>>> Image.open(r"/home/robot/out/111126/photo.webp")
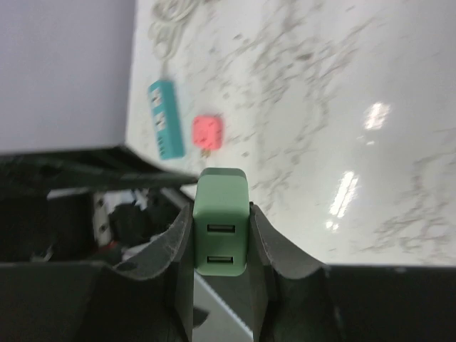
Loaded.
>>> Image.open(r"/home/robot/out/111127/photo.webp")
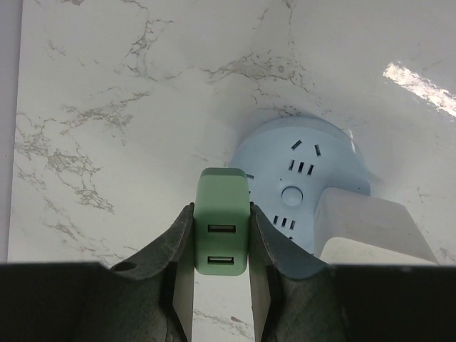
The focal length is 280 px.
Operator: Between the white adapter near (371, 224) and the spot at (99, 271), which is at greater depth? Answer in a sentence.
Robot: Of the white adapter near (371, 224) and the spot at (99, 271), the one farther from the camera is the white adapter near (371, 224).
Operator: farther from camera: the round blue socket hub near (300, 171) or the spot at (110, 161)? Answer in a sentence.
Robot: Comparing how far the round blue socket hub near (300, 171) and the spot at (110, 161) are from the camera, the farther is the spot at (110, 161).
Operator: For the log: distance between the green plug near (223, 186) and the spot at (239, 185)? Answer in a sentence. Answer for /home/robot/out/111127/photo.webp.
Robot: A straight line from the green plug near (223, 186) to the spot at (239, 185) would be 0.8 cm long.
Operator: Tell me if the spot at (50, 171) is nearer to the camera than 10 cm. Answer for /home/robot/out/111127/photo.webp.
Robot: no
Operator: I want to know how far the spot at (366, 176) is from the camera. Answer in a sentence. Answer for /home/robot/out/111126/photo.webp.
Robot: The z-distance from the camera to the spot at (366, 176) is 32.1 cm.
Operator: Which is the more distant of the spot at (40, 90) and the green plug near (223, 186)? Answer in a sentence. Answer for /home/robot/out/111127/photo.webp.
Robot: Out of the spot at (40, 90) and the green plug near (223, 186), the one further from the camera is the spot at (40, 90).
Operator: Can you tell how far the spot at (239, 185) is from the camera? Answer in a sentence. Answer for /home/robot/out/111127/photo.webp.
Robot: The spot at (239, 185) has a depth from the camera of 14.2 cm.
